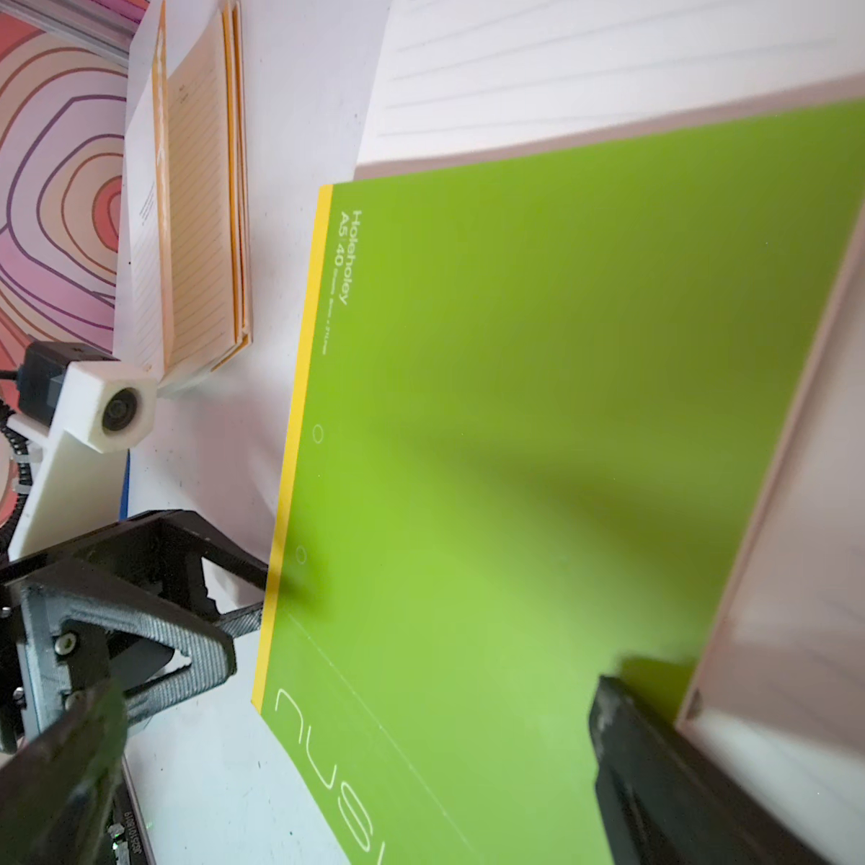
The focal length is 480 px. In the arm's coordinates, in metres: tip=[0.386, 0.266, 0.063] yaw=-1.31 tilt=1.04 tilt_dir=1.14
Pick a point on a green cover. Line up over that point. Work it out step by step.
Green cover: pixel (566, 311)
Spot straight below the gripper: (514, 661)
Gap right in the image ≈ 0.022 m
Gap up in the image ≈ 0.078 m
Image right, in the arm's axes = (cos(yaw), sin(yaw)) = (cos(-1.31), sin(-1.31)) = (0.258, -0.966)
Image up, in the arm's axes = (-sin(yaw), cos(yaw)) = (0.966, 0.258)
Move = gap right × image right + gap up × image up = 0.022 × (0.258, -0.966) + 0.078 × (0.966, 0.258) = (0.081, -0.001) m
New position = tip + move = (0.386, 0.266) + (0.081, -0.001) = (0.467, 0.265) m
Length of the move = √(0.081² + (-0.001)²) = 0.081 m
Lined up to begin with (within 0.02 m)? 0.081 ≥ 0.02, so no
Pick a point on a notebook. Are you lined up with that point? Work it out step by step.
Notebook: pixel (187, 202)
Spot straight below the gripper: (514, 661)
Gap right in the image ≈ -0.233 m
Gap up in the image ≈ 0.217 m
Image right, in the arm's axes = (cos(yaw), sin(yaw)) = (cos(-1.31), sin(-1.31)) = (0.258, -0.966)
Image up, in the arm's axes = (-sin(yaw), cos(yaw)) = (0.966, 0.258)
Move = gap right × image right + gap up × image up = -0.233 × (0.258, -0.966) + 0.217 × (0.966, 0.258) = (0.150, 0.281) m
New position = tip + move = (0.386, 0.266) + (0.150, 0.281) = (0.536, 0.547) m
Length of the move = √(0.150² + 0.281²) = 0.319 m
Lined up (within 0.02 m)? 0.319 ≥ 0.02, so no
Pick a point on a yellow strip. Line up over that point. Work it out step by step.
Yellow strip: pixel (326, 193)
Spot straight below the gripper: (514, 661)
Gap right in the image ≈ -0.075 m
Gap up in the image ≈ 0.150 m
Image right, in the arm's axes = (cos(yaw), sin(yaw)) = (cos(-1.31), sin(-1.31)) = (0.258, -0.966)
Image up, in the arm's axes = (-sin(yaw), cos(yaw)) = (0.966, 0.258)
Move = gap right × image right + gap up × image up = -0.075 × (0.258, -0.966) + 0.150 × (0.966, 0.258) = (0.126, 0.111) m
New position = tip + move = (0.386, 0.266) + (0.126, 0.111) = (0.512, 0.377) m
Length of the move = √(0.126² + 0.111²) = 0.168 m
Lined up to begin with (within 0.02 m)? 0.168 ≥ 0.02, so no
